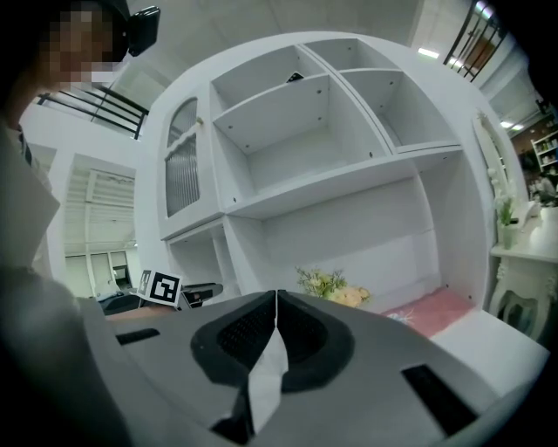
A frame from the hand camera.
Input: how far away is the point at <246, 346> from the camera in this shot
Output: 6.1 centimeters, roughly.
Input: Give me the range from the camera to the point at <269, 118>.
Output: Around 38.9 centimeters.
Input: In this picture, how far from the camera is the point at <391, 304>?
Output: Depth: 38.0 centimeters.
